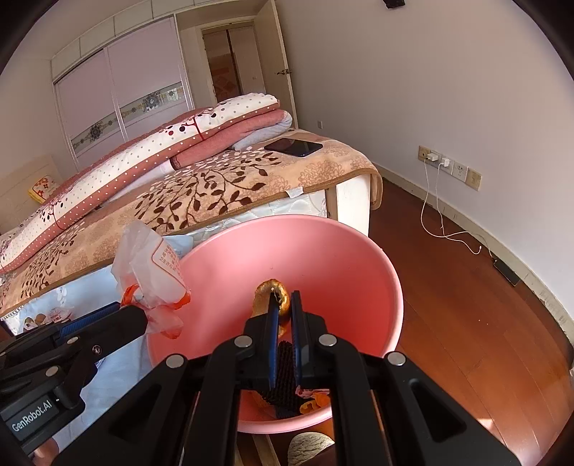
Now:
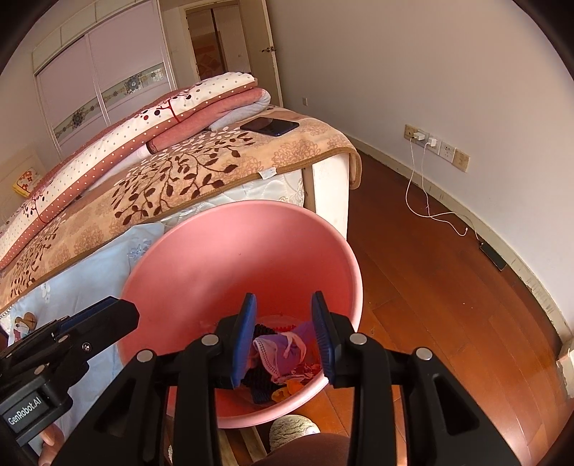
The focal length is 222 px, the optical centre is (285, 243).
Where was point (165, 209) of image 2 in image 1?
[191, 223]
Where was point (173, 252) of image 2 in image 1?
[207, 263]
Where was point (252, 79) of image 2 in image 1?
[275, 100]
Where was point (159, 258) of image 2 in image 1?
[193, 267]
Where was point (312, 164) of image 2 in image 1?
[336, 185]
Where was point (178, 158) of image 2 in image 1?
[204, 175]
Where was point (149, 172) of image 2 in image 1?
[175, 187]
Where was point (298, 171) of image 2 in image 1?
[322, 191]
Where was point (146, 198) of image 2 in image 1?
[172, 211]
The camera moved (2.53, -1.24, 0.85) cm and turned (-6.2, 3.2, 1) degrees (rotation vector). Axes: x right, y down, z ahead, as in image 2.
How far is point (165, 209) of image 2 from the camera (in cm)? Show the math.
Same point in image 1: (191, 223)
Lens distortion: too large to triangulate
Depth by eye ≈ 38.0 cm
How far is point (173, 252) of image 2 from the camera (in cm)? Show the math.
Same point in image 1: (207, 263)
Lens distortion: too large to triangulate
Depth by eye ≈ 23.6 cm
